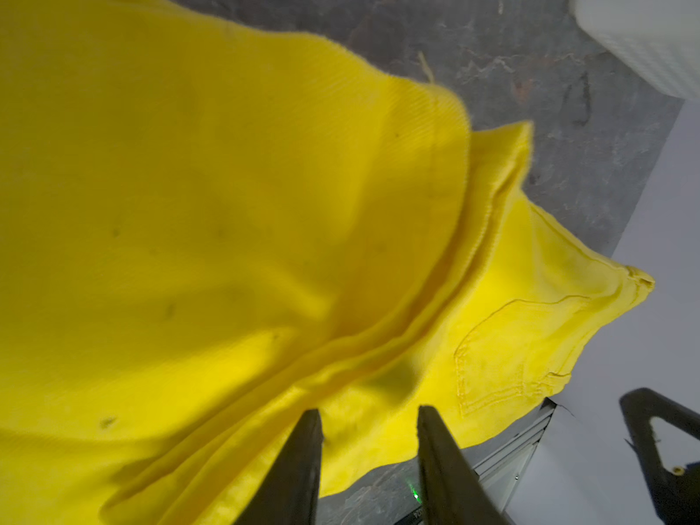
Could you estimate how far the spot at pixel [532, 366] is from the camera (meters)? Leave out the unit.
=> 0.300
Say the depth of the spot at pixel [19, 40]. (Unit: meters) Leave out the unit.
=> 0.075
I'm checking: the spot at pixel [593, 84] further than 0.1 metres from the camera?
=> Yes
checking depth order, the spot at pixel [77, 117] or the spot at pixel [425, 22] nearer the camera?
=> spot at pixel [77, 117]
